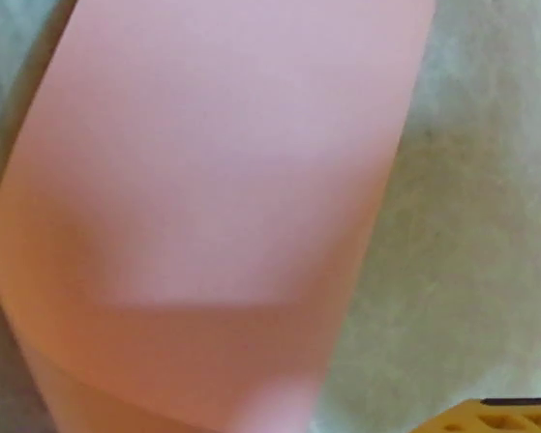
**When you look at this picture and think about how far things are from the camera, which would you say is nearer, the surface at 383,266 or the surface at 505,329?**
the surface at 383,266

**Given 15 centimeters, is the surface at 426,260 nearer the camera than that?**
no

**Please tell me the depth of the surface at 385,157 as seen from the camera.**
16.8 centimeters

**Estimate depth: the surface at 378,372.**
18.3 centimeters

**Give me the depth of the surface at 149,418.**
11.4 centimeters

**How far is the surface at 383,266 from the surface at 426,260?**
2.8 centimeters

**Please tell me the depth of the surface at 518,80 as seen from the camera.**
24.7 centimeters

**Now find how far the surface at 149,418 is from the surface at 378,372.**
8.7 centimeters

